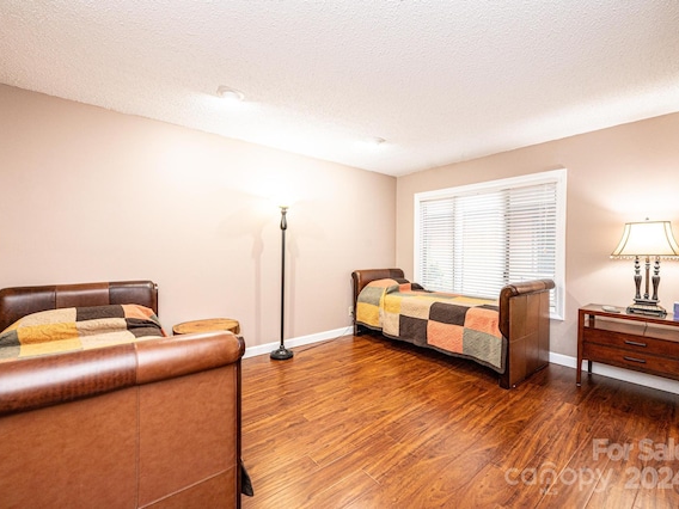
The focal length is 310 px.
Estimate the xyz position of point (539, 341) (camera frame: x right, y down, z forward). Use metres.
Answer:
(1.99, 0.86, 3.11)

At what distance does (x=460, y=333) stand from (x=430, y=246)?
179 centimetres

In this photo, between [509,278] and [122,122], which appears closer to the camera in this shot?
[122,122]

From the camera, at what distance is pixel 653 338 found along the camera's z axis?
7.92ft

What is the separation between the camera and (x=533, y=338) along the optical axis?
3011 millimetres

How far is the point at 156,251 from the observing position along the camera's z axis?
2.81 m

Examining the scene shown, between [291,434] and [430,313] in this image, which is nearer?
[291,434]

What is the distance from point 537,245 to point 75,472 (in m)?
4.02

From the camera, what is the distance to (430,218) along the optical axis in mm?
4588

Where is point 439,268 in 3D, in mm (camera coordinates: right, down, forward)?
(1436, 199, 4497)

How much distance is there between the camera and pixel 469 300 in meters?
3.56

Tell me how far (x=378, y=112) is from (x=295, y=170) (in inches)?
55.0

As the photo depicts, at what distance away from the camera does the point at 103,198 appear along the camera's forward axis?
2.56 m

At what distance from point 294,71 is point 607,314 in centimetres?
309

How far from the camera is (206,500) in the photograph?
1.13 m

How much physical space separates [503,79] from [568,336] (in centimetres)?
261

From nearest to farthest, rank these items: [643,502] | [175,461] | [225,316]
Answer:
[175,461] < [643,502] < [225,316]

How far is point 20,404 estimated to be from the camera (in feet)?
2.68

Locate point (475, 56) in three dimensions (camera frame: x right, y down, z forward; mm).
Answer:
(824, -1207, 1900)

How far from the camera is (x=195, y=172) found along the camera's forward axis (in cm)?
304

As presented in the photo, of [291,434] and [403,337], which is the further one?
[403,337]

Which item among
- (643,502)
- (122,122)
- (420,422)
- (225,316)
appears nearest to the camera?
(643,502)

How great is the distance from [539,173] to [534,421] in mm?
2524
